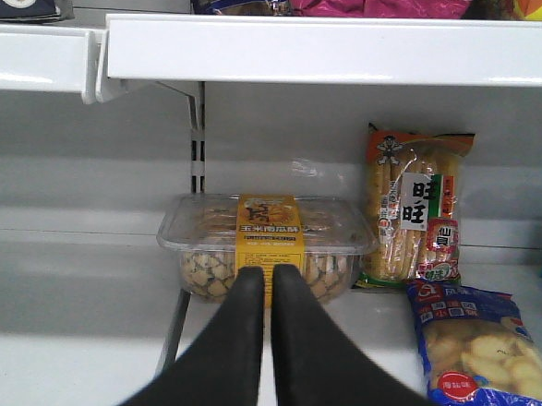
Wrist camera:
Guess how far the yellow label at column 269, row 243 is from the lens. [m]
Measured from the camera, the yellow label at column 269, row 243 is 0.477 meters away.
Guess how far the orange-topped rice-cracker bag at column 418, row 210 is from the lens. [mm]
Seen from the camera, the orange-topped rice-cracker bag at column 418, row 210 lies at a depth of 558 millimeters.
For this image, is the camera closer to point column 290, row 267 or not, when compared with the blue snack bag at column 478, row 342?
yes
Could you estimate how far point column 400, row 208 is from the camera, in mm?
The depth of point column 400, row 208 is 557 millimeters.
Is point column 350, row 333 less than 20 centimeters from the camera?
no
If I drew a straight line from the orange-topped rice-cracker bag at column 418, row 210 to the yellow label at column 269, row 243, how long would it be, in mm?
Between the orange-topped rice-cracker bag at column 418, row 210 and the yellow label at column 269, row 243, the distance is 200 millimeters.
